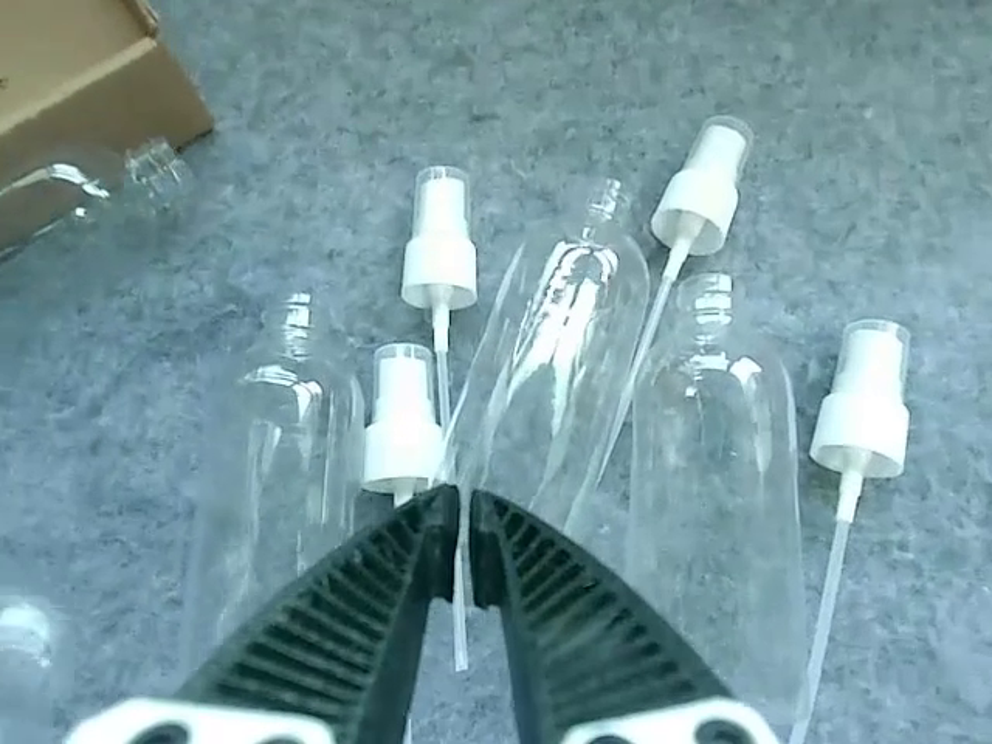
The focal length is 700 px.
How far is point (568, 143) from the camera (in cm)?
24.1
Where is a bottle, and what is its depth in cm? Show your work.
Location: (715, 549)
Endpoints: (631, 505), (796, 497)
Size in pixels = √((796 − 631)² + (505 − 497)²) = 165 px
Actual size ≈ 4.6 cm
Distance from the camera = focal length × actual size / size in pixels = 700 × 4.6 / 165 = 19.5 cm
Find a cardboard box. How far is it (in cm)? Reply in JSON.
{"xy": [90, 76], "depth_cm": 20.7}
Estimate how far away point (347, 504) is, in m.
0.20
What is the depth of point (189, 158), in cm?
24.6
